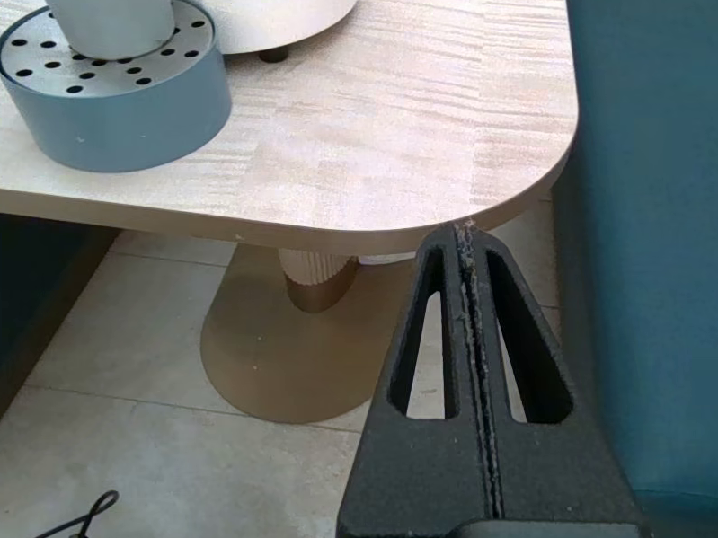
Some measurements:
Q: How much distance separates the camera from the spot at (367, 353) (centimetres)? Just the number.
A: 108.4
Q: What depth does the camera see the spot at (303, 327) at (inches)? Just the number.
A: 44.4
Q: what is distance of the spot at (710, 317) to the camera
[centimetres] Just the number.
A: 60.7
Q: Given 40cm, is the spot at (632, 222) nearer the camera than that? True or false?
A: false
